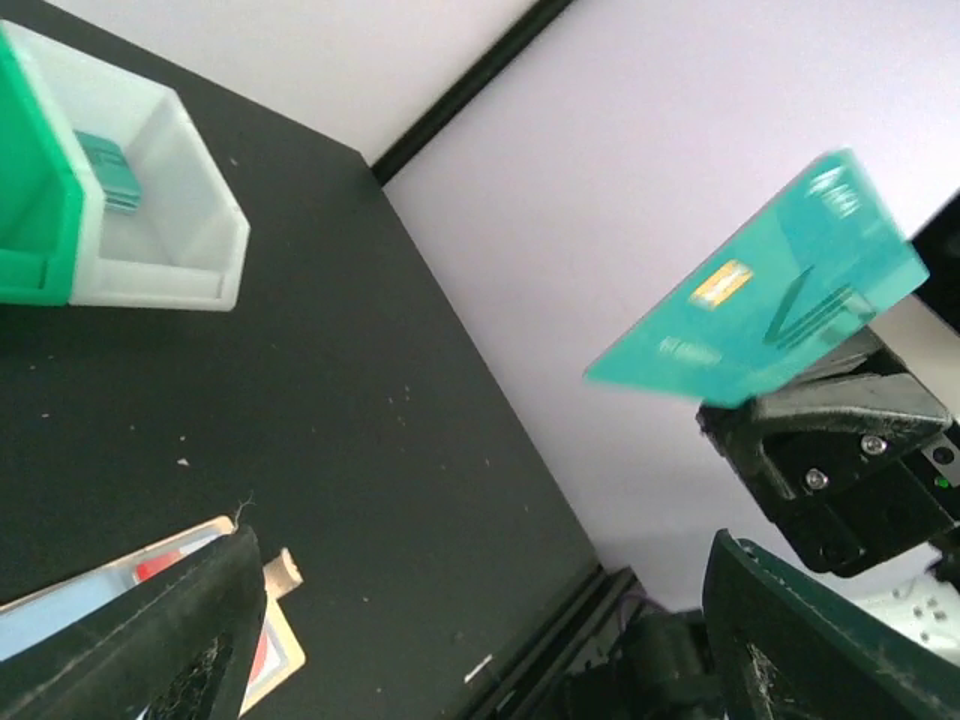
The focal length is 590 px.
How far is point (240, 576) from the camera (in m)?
0.09
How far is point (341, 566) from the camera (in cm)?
42.3
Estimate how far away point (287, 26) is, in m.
0.69
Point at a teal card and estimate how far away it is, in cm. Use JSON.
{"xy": [110, 167], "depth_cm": 44.3}
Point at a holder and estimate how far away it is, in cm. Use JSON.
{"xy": [278, 573], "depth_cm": 36.2}
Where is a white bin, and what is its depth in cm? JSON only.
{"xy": [167, 242], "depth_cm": 46.0}
